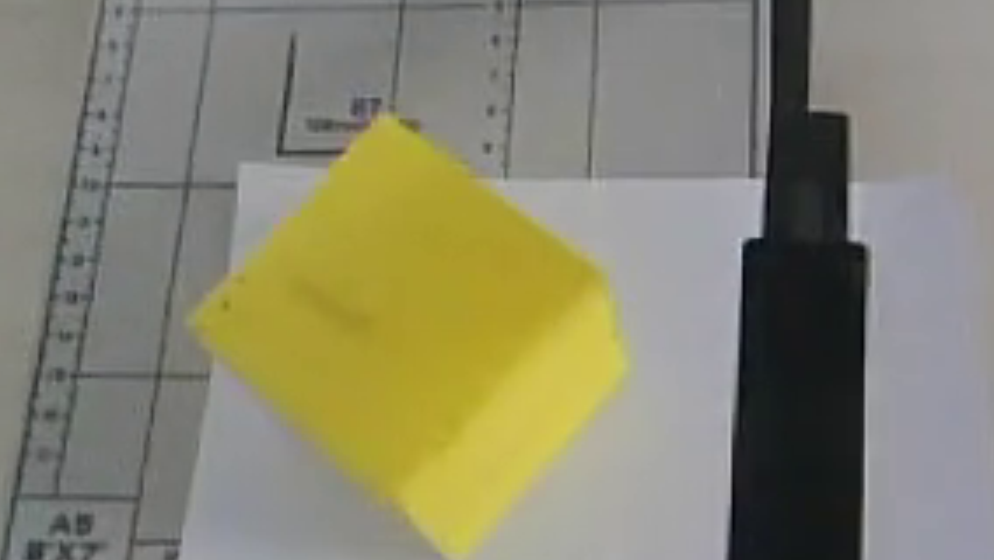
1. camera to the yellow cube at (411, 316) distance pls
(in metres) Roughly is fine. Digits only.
0.34
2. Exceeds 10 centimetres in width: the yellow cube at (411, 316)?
no
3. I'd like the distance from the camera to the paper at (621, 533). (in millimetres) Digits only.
381
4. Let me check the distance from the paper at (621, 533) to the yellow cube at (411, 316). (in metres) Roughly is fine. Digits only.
0.08
